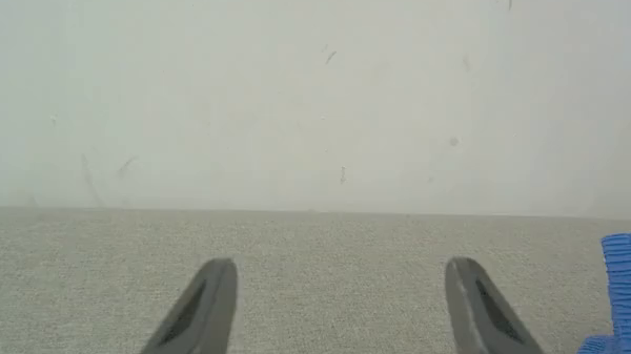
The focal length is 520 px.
Measured point to point, the plain white wall at <320, 22> and the surface at <413, 299> are 30.5 cm apart.
The surface at <431, 134> and the surface at <384, 307> sit about 30.9 cm from each other.
Between the plain white wall at <320, 22> and the surface at <617, 174>, the one that comes first in depth is the plain white wall at <320, 22>.
When the surface at <384, 307> and the surface at <391, 22> are compared by distance to the camera, the closer is the surface at <384, 307>.
Of the surface at <413, 299> and the surface at <431, 134>, nearest the camera position is the surface at <413, 299>.
Relative to the camera, the surface at <353, 96> sits at a depth of 56.0 cm.
